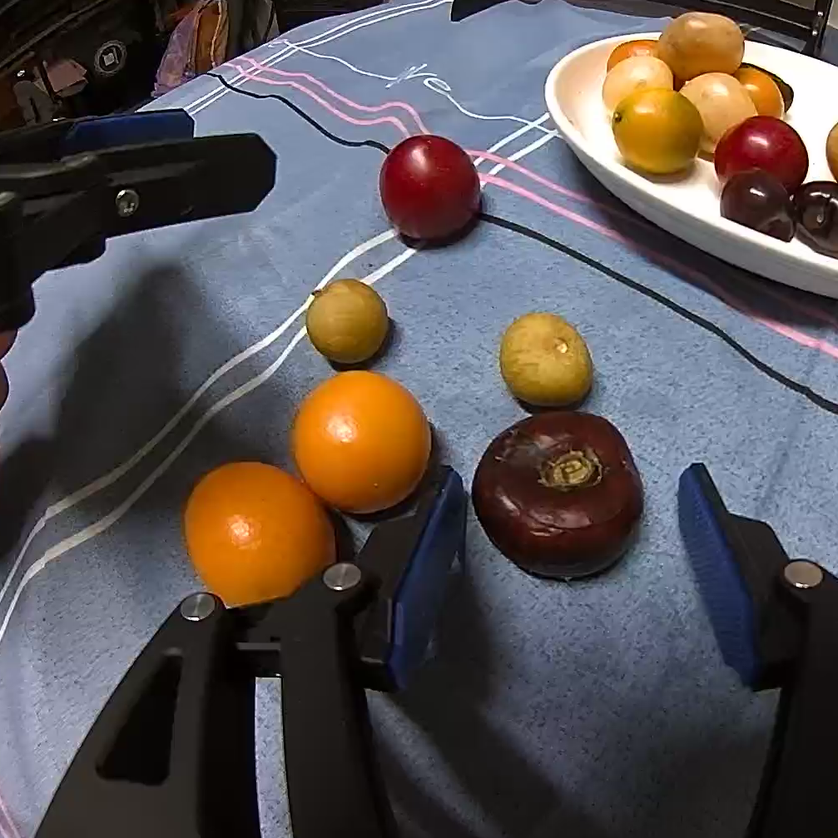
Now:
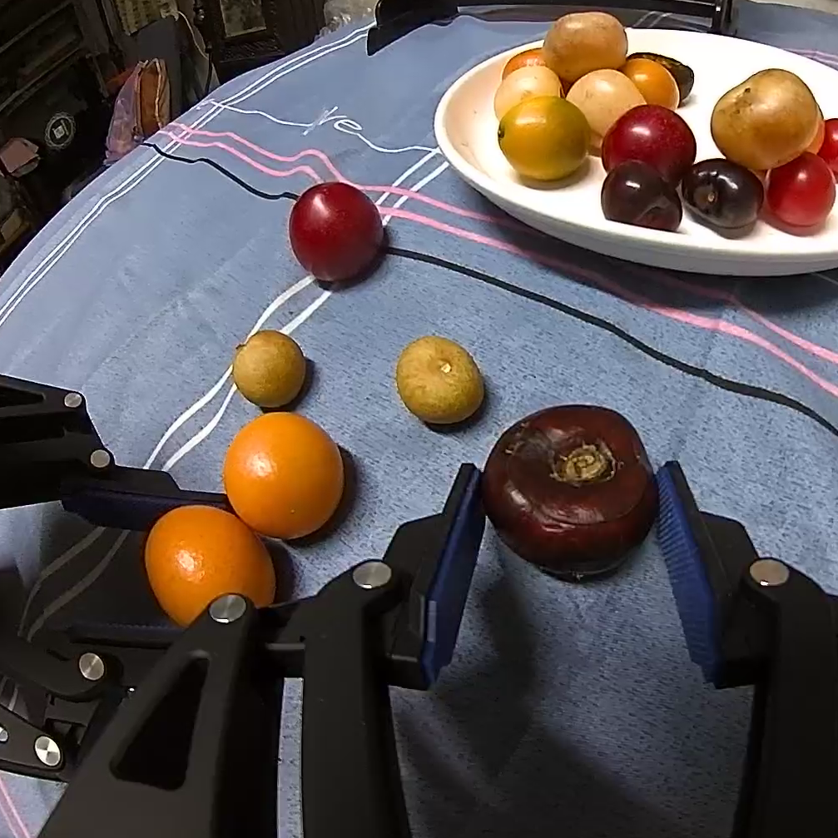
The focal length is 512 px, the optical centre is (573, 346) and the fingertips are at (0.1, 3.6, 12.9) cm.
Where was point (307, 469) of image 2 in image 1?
[396, 437]
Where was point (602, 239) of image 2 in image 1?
[723, 241]
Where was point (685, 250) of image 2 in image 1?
[804, 266]
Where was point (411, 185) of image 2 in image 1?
[508, 155]
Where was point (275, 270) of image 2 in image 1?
[356, 219]
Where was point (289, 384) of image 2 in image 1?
[371, 340]
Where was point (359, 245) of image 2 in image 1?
[457, 205]
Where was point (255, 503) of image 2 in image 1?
[334, 469]
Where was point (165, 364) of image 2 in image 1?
[218, 300]
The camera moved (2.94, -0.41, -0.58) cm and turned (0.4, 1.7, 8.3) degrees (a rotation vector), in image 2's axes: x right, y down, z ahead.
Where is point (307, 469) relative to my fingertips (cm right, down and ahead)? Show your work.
Same point in image 1: (396, 437)
Lens distortion: too large to triangulate
Depth ≈ 11.8 cm
Right of the camera ≈ -6.9 cm
Down from the camera ≈ 3.2 cm
Offset = (right, down, depth) − fingertips = (-6.9, 3.2, 11.8) − (0.1, 3.6, 12.9) = (-7.0, -0.4, -1.1) cm
If I closed now, would that point be between the fingertips? no
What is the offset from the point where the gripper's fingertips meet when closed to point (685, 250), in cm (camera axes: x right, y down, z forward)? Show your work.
Same point in image 1: (804, 266)
Lens distortion: too large to triangulate
Depth ≈ 15.1 cm
Right of the camera = (x − centre x) × depth ÷ focal length = (685 − 573) × 15.1 ÷ 512 = 3.3 cm
Down from the camera = (y − centre y) × depth ÷ focal length = (250 − 346) × 15.1 ÷ 512 = -2.8 cm
Offset = (right, down, depth) − fingertips = (3.3, -2.8, 15.1) − (0.1, 3.6, 12.9) = (3.2, -6.4, 2.2) cm
If I closed now, would that point be between the fingertips? no
